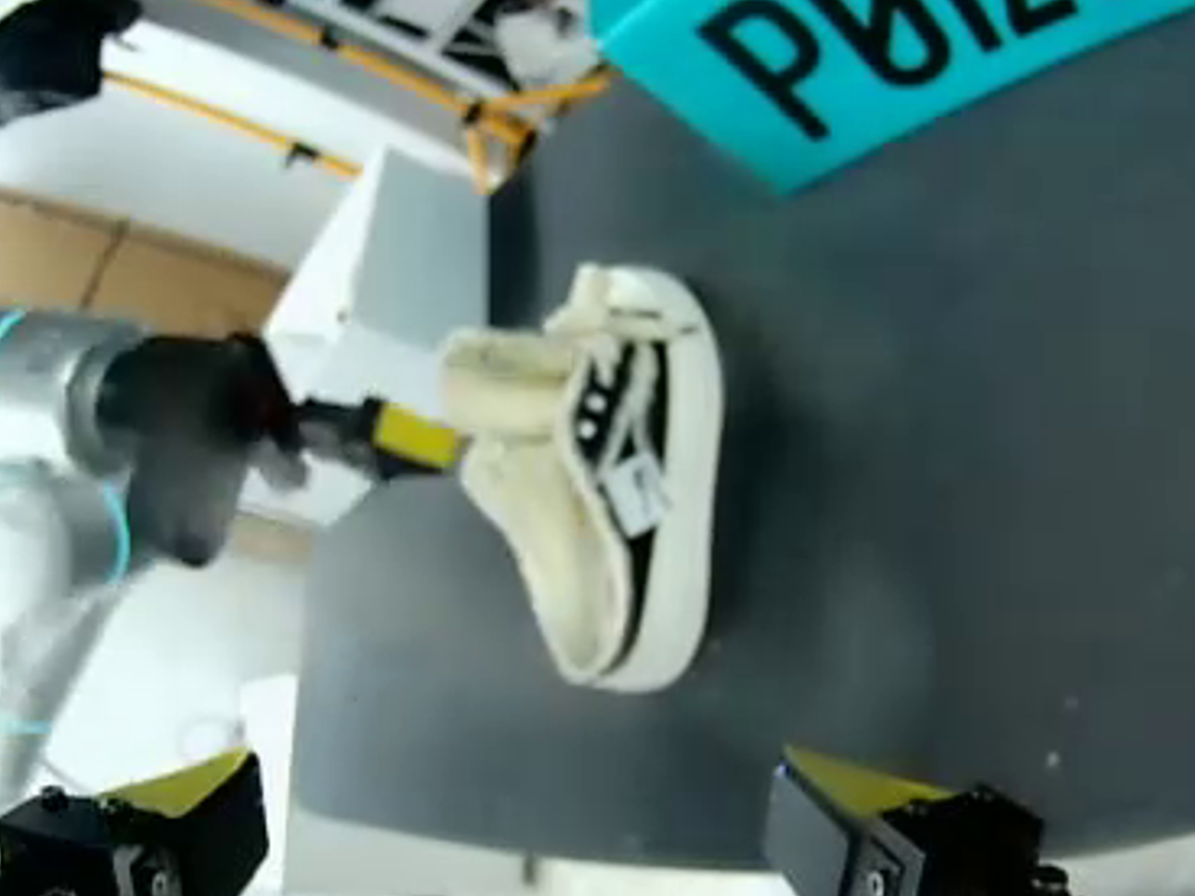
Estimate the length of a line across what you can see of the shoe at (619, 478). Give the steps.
Actual size ≈ 13.6 cm
Endpoints: (462, 478), (712, 478)
Size in pixels = 712 - 462 = 250 px
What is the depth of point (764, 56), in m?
0.270
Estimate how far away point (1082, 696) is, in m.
0.182
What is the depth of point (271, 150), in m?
1.952
